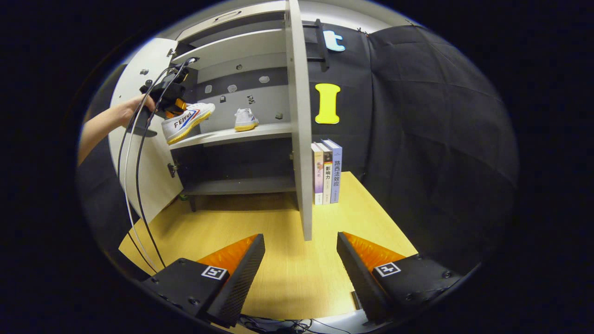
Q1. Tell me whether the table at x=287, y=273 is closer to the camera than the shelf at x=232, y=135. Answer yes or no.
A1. yes

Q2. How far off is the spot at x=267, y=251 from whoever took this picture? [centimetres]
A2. 37.1 cm

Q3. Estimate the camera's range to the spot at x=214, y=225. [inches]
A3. 18.3 in

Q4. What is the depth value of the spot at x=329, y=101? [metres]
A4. 0.767 m

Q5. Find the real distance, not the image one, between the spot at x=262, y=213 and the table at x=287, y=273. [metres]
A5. 0.299 m

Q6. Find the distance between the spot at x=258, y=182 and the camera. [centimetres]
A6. 52.7 cm

